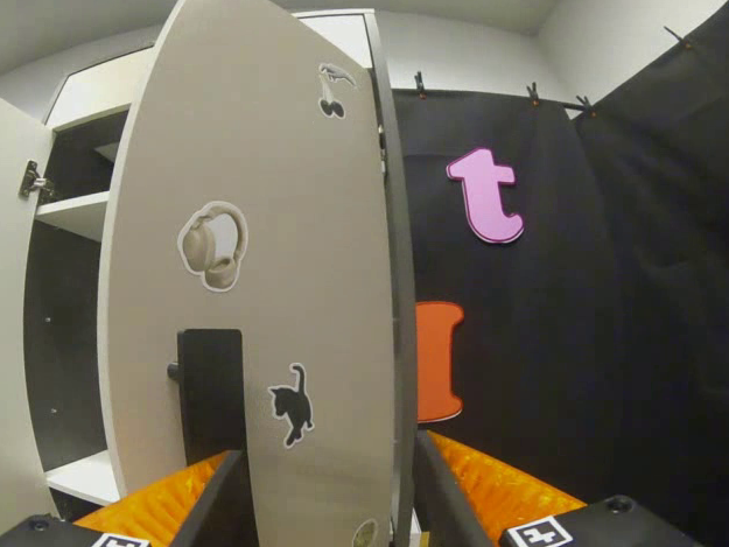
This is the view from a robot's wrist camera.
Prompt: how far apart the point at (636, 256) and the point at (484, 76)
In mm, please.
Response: Approximately 1255 mm

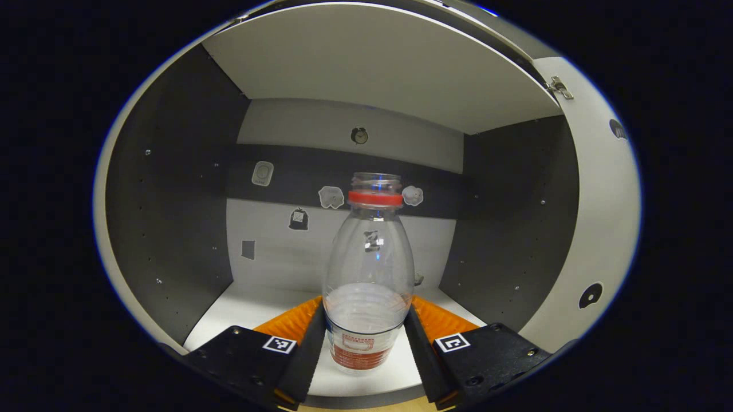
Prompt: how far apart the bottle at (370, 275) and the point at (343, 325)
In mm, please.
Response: Approximately 46 mm

